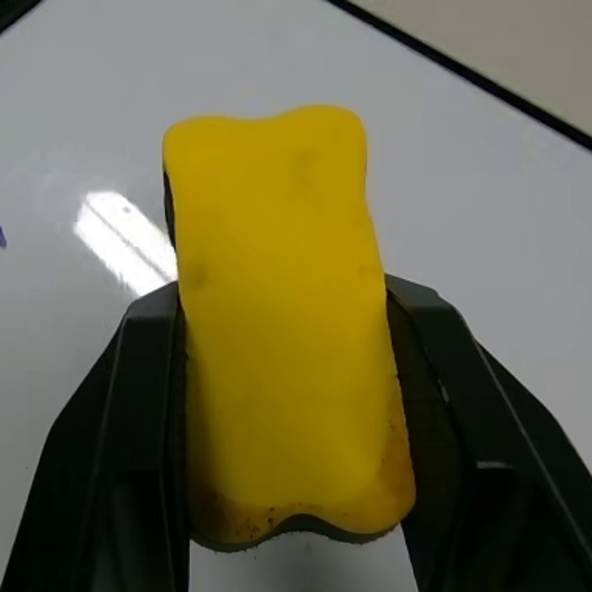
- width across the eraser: 2.8 centimetres.
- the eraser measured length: 6.2 centimetres.
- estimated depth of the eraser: 8.1 centimetres.
